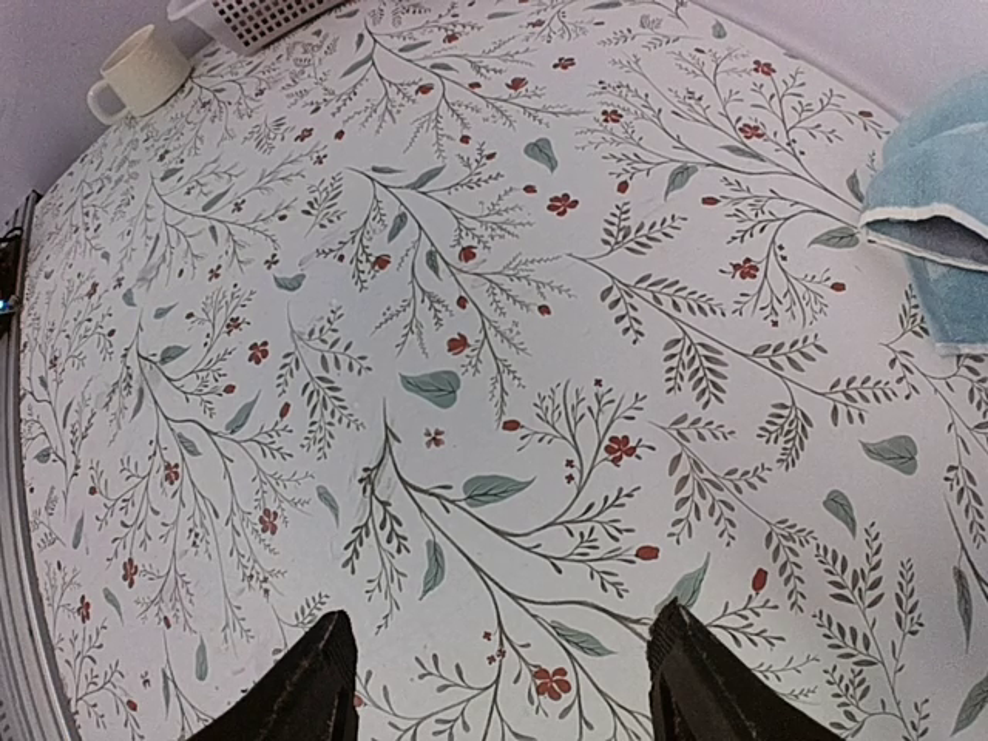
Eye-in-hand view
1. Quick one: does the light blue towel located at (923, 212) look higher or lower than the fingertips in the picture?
higher
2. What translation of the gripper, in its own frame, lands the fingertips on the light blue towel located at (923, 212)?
20.3 centimeters right, 7.5 centimeters up and 13.7 centimeters forward
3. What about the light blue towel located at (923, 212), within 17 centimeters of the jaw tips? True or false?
false
